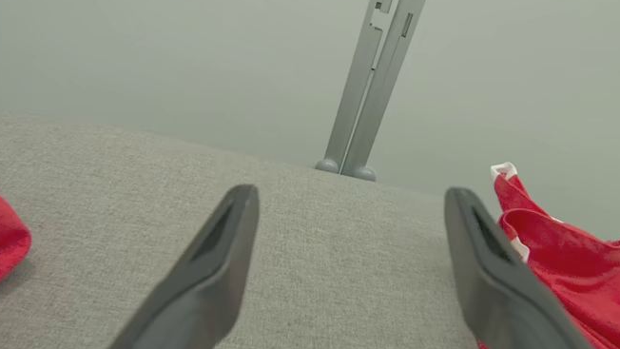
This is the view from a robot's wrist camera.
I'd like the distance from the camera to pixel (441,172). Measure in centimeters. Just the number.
80.0

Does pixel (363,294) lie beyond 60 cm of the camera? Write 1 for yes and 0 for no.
0

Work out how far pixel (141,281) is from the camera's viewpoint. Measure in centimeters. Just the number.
27.2

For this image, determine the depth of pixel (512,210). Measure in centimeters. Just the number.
31.0

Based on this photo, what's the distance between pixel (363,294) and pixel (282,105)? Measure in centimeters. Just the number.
48.5

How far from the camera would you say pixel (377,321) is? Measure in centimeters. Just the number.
28.6

